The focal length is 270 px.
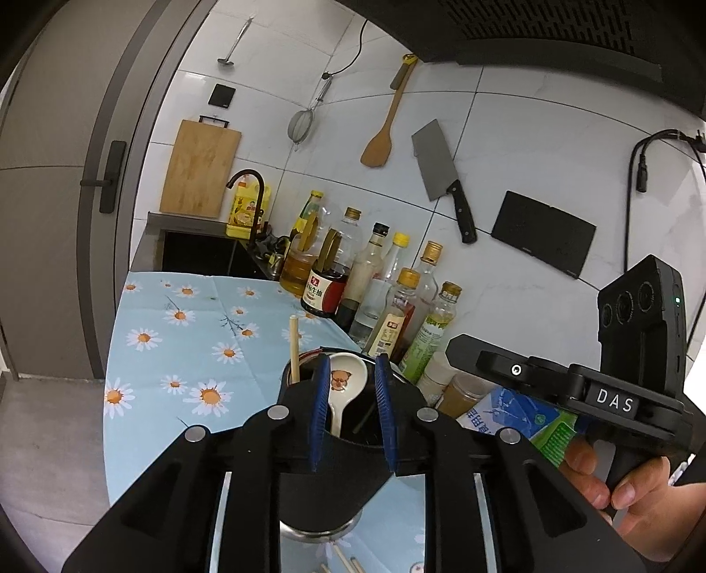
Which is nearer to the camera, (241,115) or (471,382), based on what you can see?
(471,382)

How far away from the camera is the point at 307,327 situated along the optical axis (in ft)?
1.858

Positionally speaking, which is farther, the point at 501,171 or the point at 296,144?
the point at 296,144

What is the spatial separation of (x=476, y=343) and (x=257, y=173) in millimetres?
924

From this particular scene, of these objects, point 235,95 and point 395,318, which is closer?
point 395,318

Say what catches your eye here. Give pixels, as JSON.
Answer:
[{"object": "steel utensil cup", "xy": [319, 532]}, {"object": "pale chopstick", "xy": [294, 348]}]

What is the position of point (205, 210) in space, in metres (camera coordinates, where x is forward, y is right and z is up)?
(0.924, -0.589, 0.333)

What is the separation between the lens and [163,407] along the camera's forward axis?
24.9 cm

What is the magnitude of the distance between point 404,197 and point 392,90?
360 mm

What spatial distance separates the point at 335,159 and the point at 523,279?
655mm

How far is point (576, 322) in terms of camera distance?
30.7 centimetres

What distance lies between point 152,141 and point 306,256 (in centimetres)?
77.7

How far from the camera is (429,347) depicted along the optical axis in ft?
1.488

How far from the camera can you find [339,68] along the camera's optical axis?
814mm

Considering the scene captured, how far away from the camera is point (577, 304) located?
1.010ft

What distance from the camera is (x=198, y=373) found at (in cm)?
32.9

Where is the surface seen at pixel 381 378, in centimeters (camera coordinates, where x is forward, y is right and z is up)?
(10.1, 1.0, -3.2)

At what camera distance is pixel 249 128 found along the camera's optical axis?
874 millimetres
